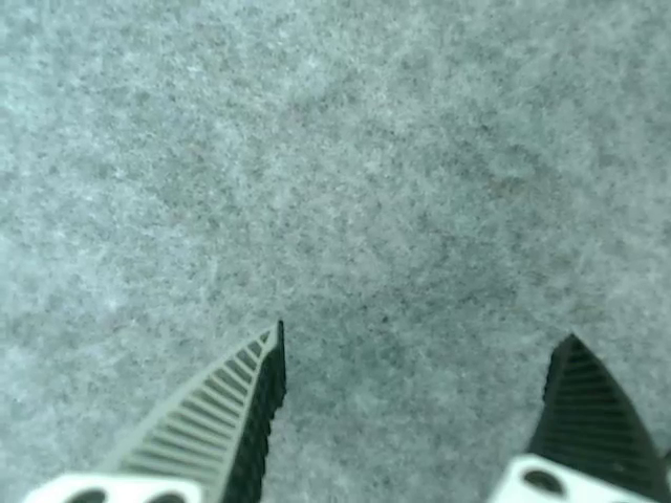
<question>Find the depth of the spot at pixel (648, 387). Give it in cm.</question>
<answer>around 15.8 cm</answer>
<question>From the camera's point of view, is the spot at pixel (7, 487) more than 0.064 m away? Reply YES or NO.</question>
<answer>YES</answer>
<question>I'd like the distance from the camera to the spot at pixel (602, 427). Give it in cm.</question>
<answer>around 8.3 cm</answer>
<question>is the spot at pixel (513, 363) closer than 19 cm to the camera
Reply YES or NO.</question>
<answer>YES</answer>
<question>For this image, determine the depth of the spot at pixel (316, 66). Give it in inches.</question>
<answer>around 5.0 in</answer>
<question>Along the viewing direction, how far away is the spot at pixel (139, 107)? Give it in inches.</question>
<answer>around 4.8 in</answer>
